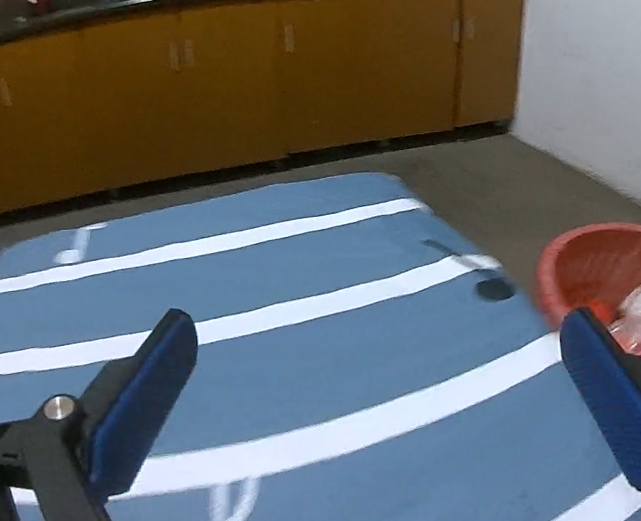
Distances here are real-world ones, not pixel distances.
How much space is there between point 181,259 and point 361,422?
0.263 m

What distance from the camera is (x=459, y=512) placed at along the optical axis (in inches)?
8.53

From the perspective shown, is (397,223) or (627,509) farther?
(397,223)

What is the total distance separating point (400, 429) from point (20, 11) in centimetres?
226.1

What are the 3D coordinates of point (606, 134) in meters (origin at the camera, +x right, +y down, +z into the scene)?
(1.156, -0.485, 1.472)

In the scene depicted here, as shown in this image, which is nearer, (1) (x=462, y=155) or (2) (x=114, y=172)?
(2) (x=114, y=172)

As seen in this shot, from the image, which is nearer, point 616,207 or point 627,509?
point 627,509

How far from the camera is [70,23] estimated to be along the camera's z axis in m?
1.227

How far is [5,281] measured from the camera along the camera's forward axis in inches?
16.74

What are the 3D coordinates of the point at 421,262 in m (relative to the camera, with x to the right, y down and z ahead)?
(0.096, 0.003, 0.417)

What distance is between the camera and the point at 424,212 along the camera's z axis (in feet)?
1.625

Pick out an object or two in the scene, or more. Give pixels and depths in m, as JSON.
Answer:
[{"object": "blue striped cloth", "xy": [276, 370], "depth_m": 0.323}]

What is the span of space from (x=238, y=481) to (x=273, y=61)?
1.565 metres

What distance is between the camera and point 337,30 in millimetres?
1535

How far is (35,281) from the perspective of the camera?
1.394ft

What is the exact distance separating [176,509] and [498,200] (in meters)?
1.522

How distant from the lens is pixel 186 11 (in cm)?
134.1

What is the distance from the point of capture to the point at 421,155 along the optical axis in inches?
74.60
